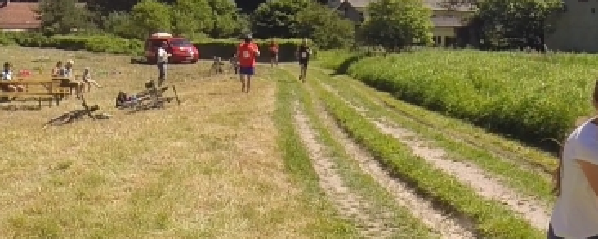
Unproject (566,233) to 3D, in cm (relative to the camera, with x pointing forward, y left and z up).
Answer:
(377, -130, -55)

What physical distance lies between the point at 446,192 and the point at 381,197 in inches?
27.5

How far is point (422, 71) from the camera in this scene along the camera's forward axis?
24140 millimetres

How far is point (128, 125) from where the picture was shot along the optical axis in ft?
46.3

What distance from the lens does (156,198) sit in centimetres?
790

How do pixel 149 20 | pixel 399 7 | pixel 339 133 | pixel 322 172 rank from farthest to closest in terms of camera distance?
pixel 149 20 → pixel 399 7 → pixel 339 133 → pixel 322 172

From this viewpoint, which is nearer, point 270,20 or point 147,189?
point 147,189

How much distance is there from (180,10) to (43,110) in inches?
2257

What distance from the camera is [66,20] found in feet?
273

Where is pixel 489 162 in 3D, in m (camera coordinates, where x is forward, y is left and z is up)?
(10.47, -2.52, -0.57)

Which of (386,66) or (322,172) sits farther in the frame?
(386,66)

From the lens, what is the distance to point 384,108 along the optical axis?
19.0m

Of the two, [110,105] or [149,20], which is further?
[149,20]

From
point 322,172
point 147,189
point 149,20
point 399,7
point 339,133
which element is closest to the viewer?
point 147,189

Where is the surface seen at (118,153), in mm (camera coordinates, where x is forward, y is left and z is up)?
(10785, 2242, -437)

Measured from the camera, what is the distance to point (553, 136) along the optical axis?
1211cm

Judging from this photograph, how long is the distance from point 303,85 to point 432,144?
14.7m

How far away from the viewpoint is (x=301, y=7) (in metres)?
68.8

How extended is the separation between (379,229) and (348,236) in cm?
46

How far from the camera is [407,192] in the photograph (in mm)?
8867

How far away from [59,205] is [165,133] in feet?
16.6

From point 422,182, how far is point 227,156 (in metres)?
2.61

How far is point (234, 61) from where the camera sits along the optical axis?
3776 centimetres
